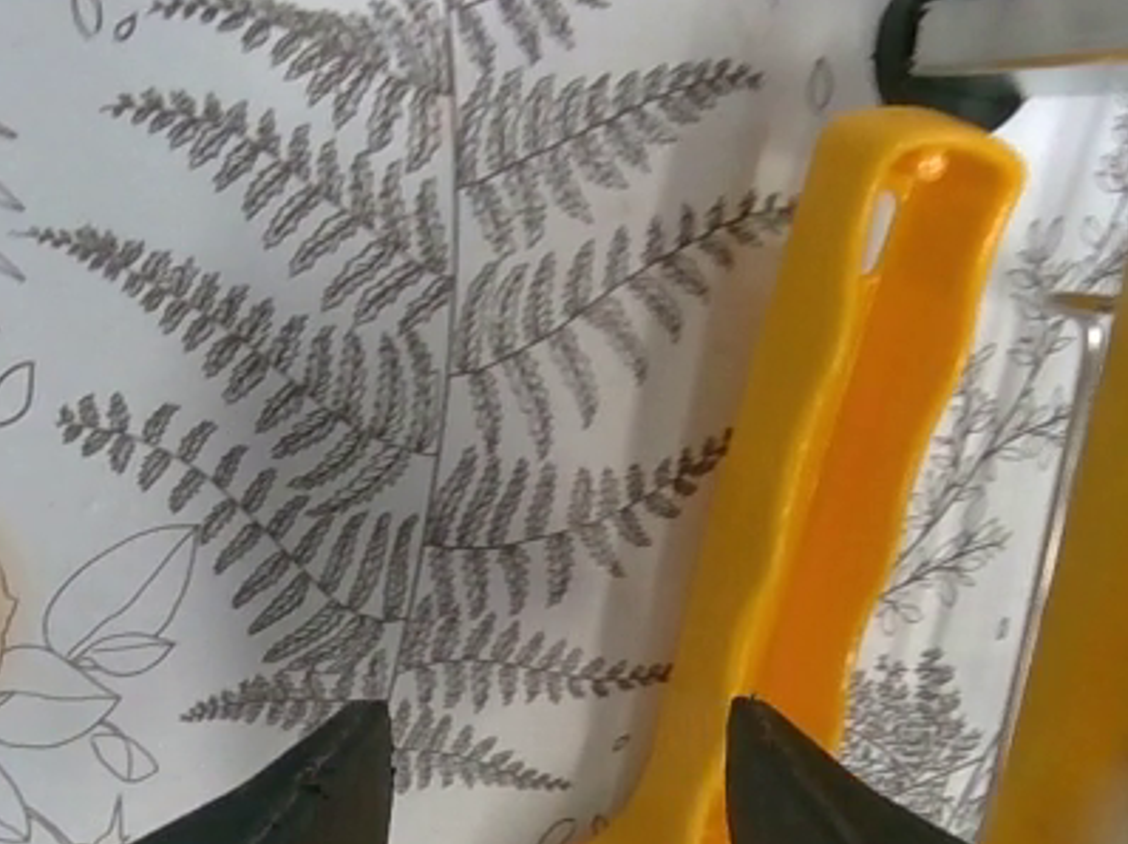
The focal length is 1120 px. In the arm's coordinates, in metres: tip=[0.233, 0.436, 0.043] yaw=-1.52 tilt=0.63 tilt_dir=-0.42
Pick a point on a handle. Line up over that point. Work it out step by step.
Handle: pixel (860, 355)
Going straight down, the gripper lands at: (508, 657)
Error right in the picture ≈ 0.042 m
Error up in the picture ≈ 0.047 m
Picture right, in the arm's axes = (cos(yaw), sin(yaw)) = (cos(-1.52), sin(-1.52)) = (0.051, -0.999)
Picture up, in the arm's axes = (-sin(yaw), cos(yaw)) = (0.999, 0.051)
Move = error right * picture right + error up * picture up = 0.042 * (0.051, -0.999) + 0.047 * (0.999, 0.051) = (0.049, -0.040) m
Goal = tip + move = (0.233, 0.436) + (0.049, -0.040) = (0.282, 0.396) m
Distance to move = sqrt(0.049^2 + (-0.040)^2) = 0.063 m
Lined up already (within 0.02 m)? 0.063 >= 0.02, so no
